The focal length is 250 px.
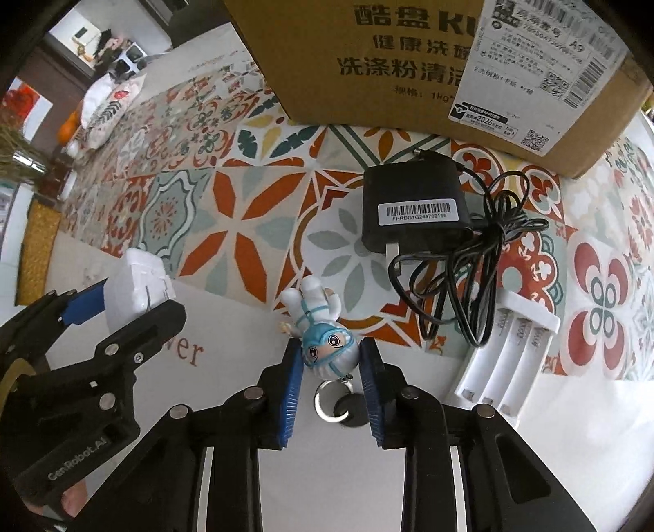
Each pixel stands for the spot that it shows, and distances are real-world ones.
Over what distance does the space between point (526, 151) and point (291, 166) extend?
6.66 inches

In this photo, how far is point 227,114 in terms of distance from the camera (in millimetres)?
199

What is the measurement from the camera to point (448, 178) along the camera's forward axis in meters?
0.108

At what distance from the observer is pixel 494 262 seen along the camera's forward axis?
0.099 m

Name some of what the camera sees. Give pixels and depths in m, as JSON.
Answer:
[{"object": "little figurine keychain", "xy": [323, 327], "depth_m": 0.112}]

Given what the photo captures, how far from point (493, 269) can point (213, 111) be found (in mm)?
293

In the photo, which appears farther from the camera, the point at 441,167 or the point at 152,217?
the point at 152,217

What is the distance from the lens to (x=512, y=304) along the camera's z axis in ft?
0.341

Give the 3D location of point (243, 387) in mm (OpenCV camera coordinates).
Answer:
(-56, 67, 145)

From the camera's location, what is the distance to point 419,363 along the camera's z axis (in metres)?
0.125

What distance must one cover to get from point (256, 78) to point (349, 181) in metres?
0.198

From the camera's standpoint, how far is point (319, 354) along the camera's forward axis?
10.8 cm

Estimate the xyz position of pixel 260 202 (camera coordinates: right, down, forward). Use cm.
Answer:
(-4.9, -5.5, 16.5)

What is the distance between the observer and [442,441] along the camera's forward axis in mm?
53

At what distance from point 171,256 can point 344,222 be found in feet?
0.472

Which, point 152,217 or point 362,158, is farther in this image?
point 152,217

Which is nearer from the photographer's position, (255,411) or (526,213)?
(255,411)

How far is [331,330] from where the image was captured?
11.1cm
